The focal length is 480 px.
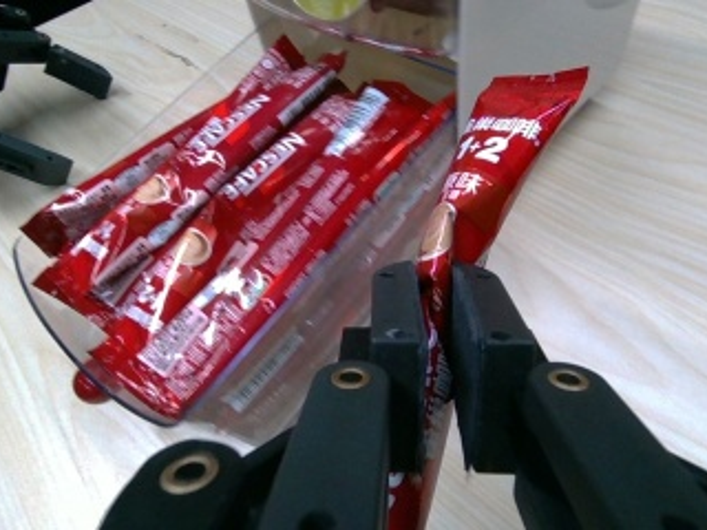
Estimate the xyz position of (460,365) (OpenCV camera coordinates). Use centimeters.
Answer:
(1.9, 1.7, 8.2)

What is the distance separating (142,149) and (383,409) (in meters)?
0.19

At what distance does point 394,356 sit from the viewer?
0.234 feet

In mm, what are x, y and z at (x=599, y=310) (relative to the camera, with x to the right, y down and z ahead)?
(110, 20, 207)

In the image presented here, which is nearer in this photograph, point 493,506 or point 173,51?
point 493,506

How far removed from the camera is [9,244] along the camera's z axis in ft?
0.97

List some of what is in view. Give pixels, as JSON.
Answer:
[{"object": "clear tray", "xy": [51, 290]}]

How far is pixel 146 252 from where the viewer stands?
0.19 meters

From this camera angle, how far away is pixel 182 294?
0.18 metres

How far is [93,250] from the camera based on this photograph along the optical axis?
0.605ft

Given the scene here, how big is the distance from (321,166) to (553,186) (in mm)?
142

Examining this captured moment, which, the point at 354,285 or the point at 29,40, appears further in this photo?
the point at 29,40

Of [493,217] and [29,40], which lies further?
[29,40]

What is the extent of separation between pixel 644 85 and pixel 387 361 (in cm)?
31.2

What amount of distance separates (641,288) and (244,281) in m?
0.17

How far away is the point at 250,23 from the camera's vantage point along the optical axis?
422mm

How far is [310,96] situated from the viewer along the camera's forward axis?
21.0 cm

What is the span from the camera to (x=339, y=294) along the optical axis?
0.584 feet
